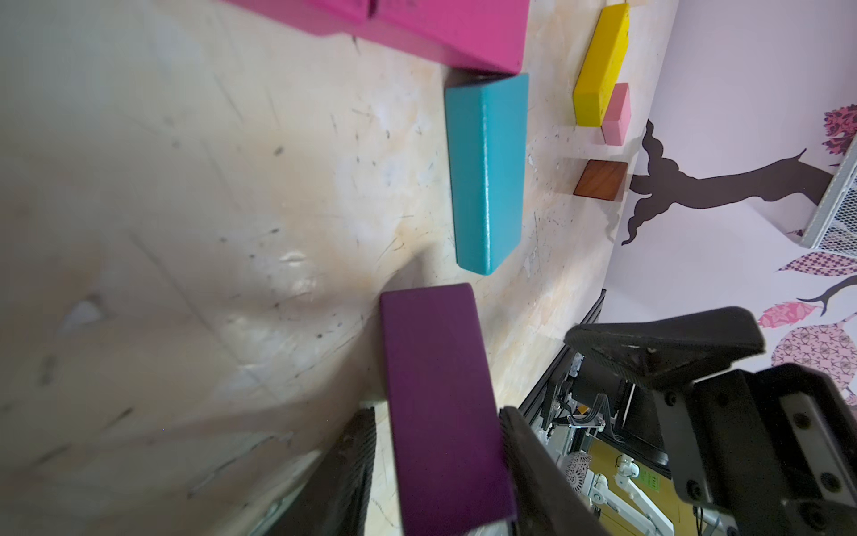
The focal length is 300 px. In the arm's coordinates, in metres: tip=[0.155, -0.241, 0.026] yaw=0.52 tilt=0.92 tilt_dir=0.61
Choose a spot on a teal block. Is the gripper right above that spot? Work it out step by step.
Teal block: pixel (487, 170)
Going straight down, the gripper lands at: (388, 396)
Error right in the image ≈ 0.033 m
Error up in the image ≈ 0.071 m
Image right, in the arm's axes = (cos(yaw), sin(yaw)) = (cos(0.52), sin(0.52)) = (0.868, 0.497)
Image up, in the arm's axes = (-sin(yaw), cos(yaw)) = (-0.497, 0.868)
Move = error right × image right + error up × image up = 0.033 × (0.868, 0.497) + 0.071 × (-0.497, 0.868) = (-0.007, 0.078) m
Goal = tip + move = (0.155, -0.241) + (-0.007, 0.078) = (0.148, -0.163) m
Distance to move = √((-0.007)² + 0.078²) = 0.078 m
Lined up (within 0.02 m)? 0.078 ≥ 0.02, so no
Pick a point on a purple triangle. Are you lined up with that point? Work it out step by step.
Purple triangle: pixel (440, 403)
Going straight down, the gripper lands at: (388, 396)
Error right in the image ≈ -0.004 m
Error up in the image ≈ 0.019 m (measured in the arm's xy plane; from this camera angle, the point appears below the landing spot)
Image right, in the arm's axes = (cos(yaw), sin(yaw)) = (cos(0.52), sin(0.52)) = (0.868, 0.497)
Image up, in the arm's axes = (-sin(yaw), cos(yaw)) = (-0.497, 0.868)
Move = error right × image right + error up × image up = -0.004 × (0.868, 0.497) + 0.019 × (-0.497, 0.868) = (-0.013, 0.015) m
Goal = tip + move = (0.155, -0.241) + (-0.013, 0.015) = (0.142, -0.226) m
Distance to move = √((-0.013)² + 0.015²) = 0.01985 m
Lined up (within 0.02 m)? 0.01985 < 0.02, so yes
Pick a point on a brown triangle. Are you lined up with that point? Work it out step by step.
Brown triangle: pixel (601, 179)
Going straight down, the gripper lands at: (388, 396)
Error right in the image ≈ 0.226 m
Error up in the image ≈ 0.044 m
Image right, in the arm's axes = (cos(yaw), sin(yaw)) = (cos(0.52), sin(0.52)) = (0.868, 0.497)
Image up, in the arm's axes = (-sin(yaw), cos(yaw)) = (-0.497, 0.868)
Move = error right × image right + error up × image up = 0.226 × (0.868, 0.497) + 0.044 × (-0.497, 0.868) = (0.174, 0.151) m
Goal = tip + move = (0.155, -0.241) + (0.174, 0.151) = (0.329, -0.090) m
Distance to move = √(0.174² + 0.151²) = 0.230 m
Lined up (within 0.02 m)? 0.230 ≥ 0.02, so no
